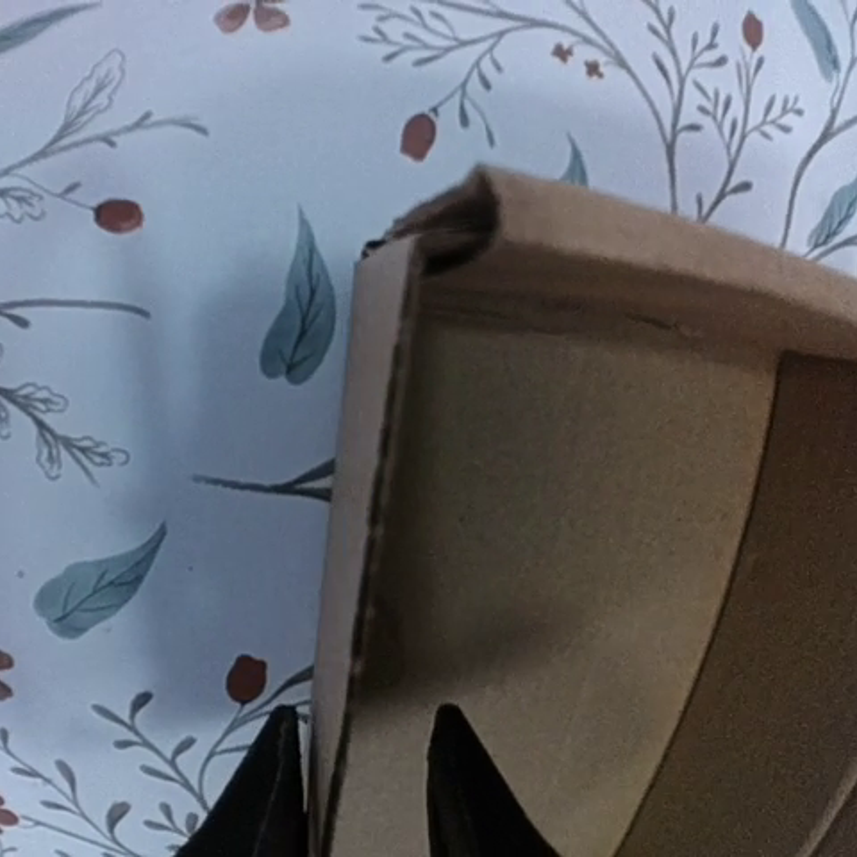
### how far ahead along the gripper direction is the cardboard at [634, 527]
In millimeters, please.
28 mm

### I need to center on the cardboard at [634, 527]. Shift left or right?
right

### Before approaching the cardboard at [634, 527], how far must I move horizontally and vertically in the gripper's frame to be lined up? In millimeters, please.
51 mm right, 22 mm up

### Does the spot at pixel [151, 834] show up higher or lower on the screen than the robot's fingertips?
lower

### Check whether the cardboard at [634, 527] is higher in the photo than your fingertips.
yes

